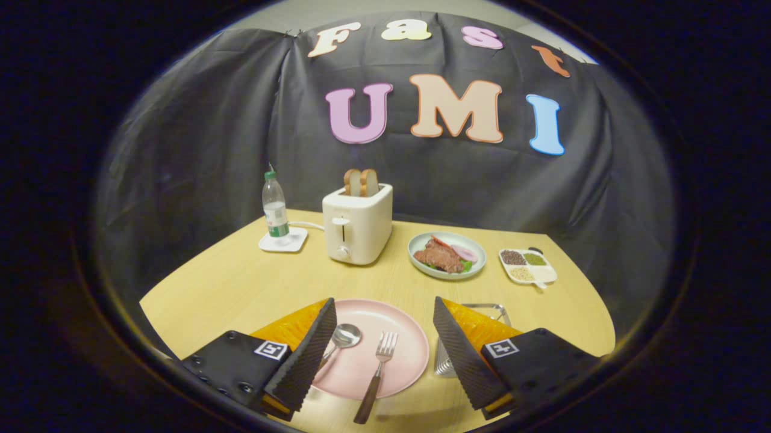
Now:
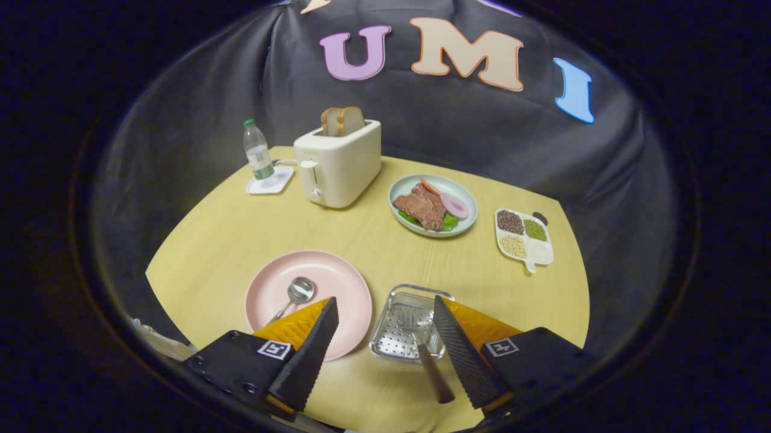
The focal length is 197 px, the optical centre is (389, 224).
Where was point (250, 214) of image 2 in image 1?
[268, 269]
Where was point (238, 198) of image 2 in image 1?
[250, 253]
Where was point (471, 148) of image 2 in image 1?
[464, 205]
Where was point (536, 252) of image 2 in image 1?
[542, 274]
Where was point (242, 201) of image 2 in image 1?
[255, 256]
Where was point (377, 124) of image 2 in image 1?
[390, 187]
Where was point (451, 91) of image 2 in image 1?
[444, 152]
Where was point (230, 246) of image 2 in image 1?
[250, 298]
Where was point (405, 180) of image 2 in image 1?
[418, 238]
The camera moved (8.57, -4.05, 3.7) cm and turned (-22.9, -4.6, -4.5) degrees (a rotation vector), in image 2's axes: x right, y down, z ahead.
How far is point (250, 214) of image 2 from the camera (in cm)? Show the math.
Match in image 1: (268, 269)
Lens distortion: too large to triangulate
Estimated depth ~ 41.0 cm
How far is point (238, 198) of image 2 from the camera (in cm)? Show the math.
Match in image 1: (250, 253)
Lens distortion: too large to triangulate
Estimated depth ~ 45.3 cm
